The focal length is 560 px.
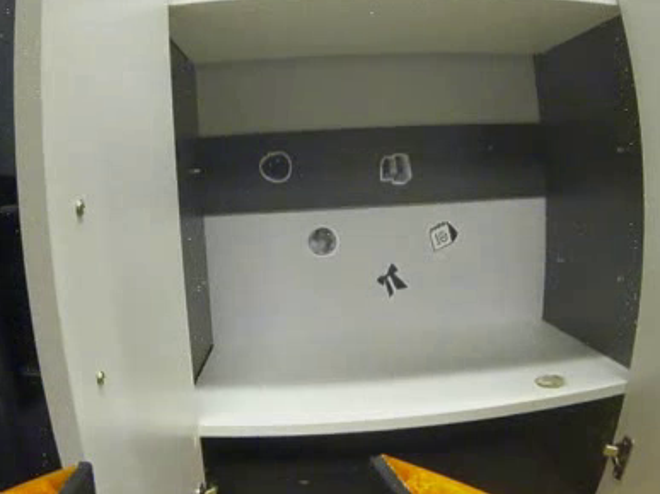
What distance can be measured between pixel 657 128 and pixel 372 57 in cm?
38.7

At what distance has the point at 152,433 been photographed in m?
0.315

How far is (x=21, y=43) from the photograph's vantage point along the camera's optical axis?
187mm

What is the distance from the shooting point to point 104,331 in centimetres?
25.0

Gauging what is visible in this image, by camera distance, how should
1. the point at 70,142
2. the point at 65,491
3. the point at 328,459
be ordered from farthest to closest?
the point at 328,459
the point at 70,142
the point at 65,491

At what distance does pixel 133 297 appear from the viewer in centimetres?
30.4

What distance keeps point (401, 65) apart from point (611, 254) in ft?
1.251

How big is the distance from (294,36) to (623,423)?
0.601 metres

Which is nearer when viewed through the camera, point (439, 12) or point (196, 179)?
point (439, 12)

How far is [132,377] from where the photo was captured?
288 millimetres

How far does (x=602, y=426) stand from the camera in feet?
1.767

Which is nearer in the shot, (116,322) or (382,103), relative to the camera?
(116,322)

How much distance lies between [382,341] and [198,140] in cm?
38.5

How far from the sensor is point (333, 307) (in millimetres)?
723

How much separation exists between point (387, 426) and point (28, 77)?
16.67 inches

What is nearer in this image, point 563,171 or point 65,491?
point 65,491

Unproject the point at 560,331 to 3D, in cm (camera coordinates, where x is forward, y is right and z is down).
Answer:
(69.7, 32.0, 13.1)

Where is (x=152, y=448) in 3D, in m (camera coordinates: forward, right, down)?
(0.313, -0.108, 0.148)

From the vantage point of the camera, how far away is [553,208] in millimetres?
712

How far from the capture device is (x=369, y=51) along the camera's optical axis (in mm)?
664

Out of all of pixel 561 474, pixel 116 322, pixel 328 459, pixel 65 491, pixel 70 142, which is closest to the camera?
pixel 65 491

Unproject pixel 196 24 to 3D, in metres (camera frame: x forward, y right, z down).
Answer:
(0.494, -0.126, -0.255)

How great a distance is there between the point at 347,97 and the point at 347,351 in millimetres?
372
